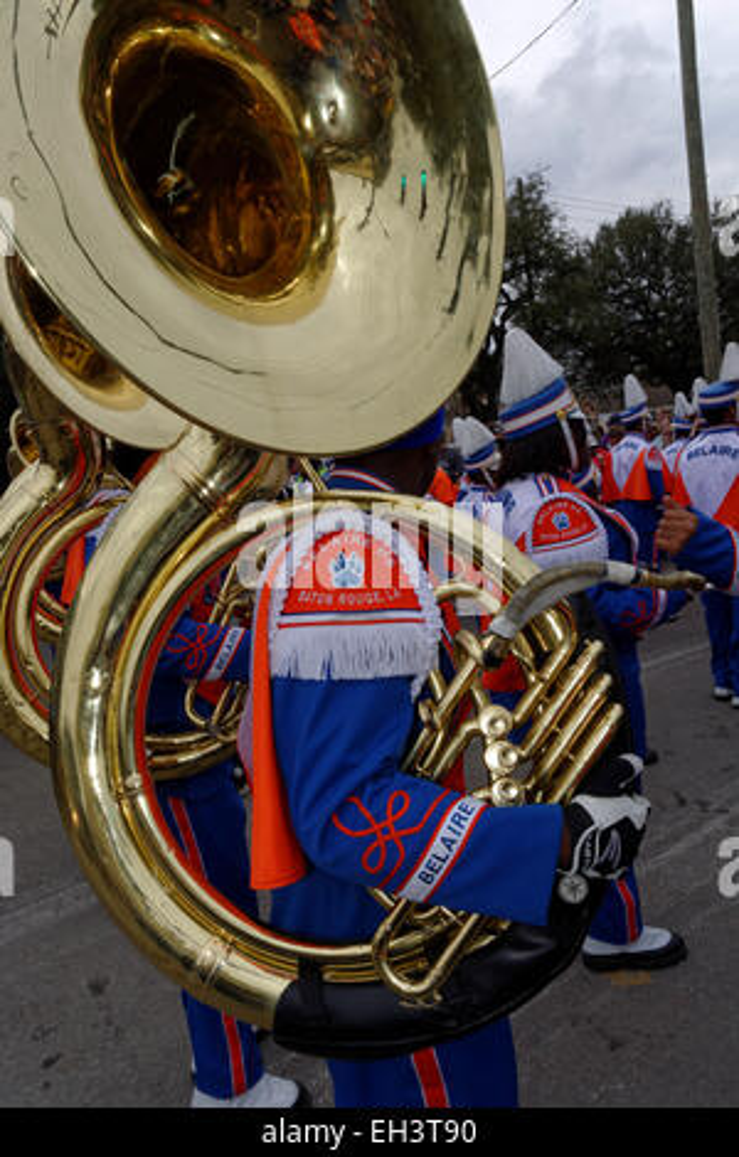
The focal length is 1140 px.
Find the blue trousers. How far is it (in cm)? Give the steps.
Pixel: (227, 872)
Endpoints: (208, 771), (227, 1096)
Span in pixels = sqrt((227 - 208)**2 + (1096 - 771)**2) = 326 px
Actual span ~ 75.4 cm
Distance from the camera = focal length * actual span / span in pixels = 1140 * 75.4 / 326 = 263.7 cm
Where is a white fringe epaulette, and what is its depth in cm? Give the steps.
Pixel: (348, 624)
Endpoints: (264, 569), (437, 658)
Span in pixels = sqrt((437 - 264)**2 + (658 - 569)**2) = 195 px
Actual span ~ 29.6 cm
Distance from the camera = focal length * actual span / span in pixels = 1140 * 29.6 / 195 = 173.0 cm
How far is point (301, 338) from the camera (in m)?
1.816
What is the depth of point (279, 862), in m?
1.852
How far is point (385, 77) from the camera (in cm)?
189.3
